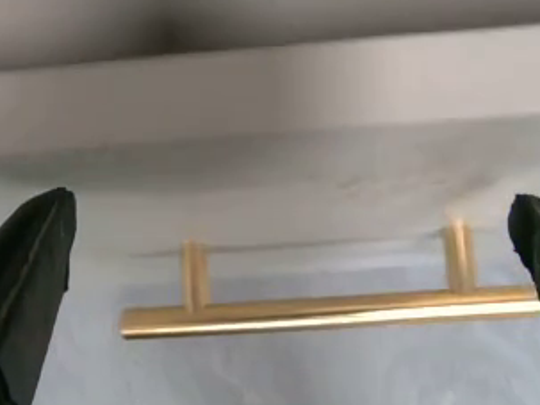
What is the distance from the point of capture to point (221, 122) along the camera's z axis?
0.114 meters

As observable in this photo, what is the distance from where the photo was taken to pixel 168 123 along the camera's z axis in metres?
0.115

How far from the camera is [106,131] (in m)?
0.115

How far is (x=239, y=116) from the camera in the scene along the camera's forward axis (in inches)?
4.49

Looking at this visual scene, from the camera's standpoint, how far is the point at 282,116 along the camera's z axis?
114 mm
